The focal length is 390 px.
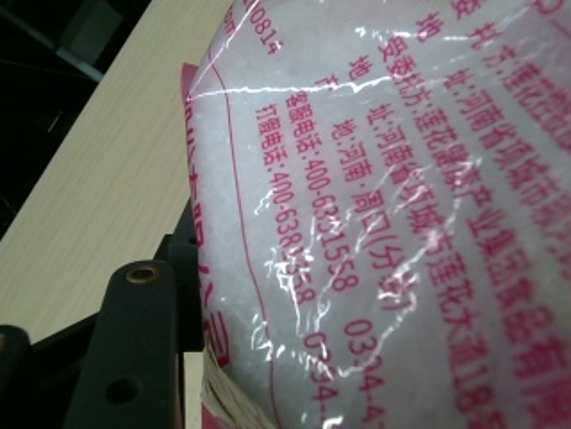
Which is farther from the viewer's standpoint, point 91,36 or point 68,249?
point 91,36

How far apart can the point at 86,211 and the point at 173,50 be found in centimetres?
17.8

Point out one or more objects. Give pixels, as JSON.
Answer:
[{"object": "printed film", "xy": [423, 215]}]

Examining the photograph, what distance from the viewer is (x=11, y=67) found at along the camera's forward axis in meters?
1.419

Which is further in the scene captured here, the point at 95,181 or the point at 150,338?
the point at 95,181

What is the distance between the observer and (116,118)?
392mm

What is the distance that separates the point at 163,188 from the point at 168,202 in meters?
0.018

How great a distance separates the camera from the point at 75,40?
55.02 inches

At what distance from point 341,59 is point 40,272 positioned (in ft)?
1.280

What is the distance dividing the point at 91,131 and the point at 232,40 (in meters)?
0.372

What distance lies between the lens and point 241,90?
97 mm

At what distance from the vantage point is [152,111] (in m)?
0.356

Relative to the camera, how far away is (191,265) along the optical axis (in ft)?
0.274

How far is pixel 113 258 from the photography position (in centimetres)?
30.9

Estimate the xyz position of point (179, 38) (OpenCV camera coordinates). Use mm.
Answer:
(-106, -175, 379)

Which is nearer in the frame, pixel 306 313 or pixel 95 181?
pixel 306 313

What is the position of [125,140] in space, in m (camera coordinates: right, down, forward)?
(-0.154, -0.071, 0.365)

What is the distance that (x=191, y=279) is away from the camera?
8.2 cm
